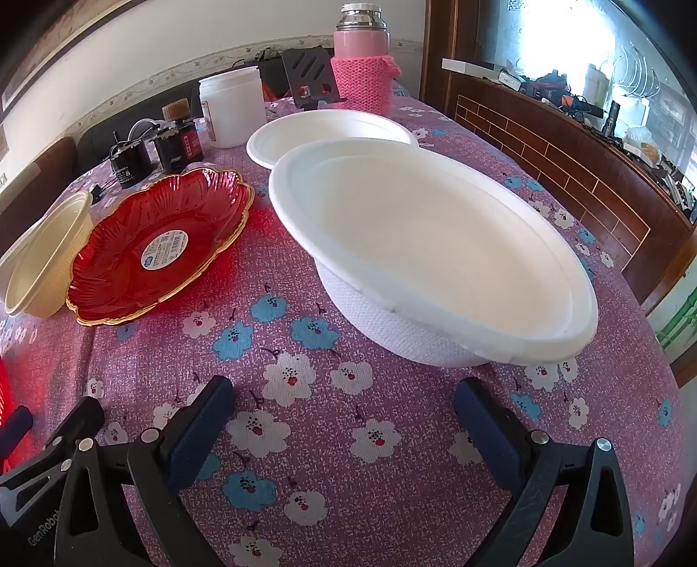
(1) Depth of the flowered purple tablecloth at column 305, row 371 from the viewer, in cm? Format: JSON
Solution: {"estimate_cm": 12.2}
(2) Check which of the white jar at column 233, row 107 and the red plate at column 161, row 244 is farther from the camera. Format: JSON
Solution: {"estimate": "white jar"}
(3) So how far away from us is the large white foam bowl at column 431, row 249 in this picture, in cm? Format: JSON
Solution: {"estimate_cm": 14.2}
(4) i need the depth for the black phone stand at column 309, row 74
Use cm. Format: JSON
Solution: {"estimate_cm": 22.0}
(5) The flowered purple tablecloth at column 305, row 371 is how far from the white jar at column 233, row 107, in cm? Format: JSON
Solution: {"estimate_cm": 32.7}
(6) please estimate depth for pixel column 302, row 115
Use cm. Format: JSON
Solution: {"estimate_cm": 20.9}
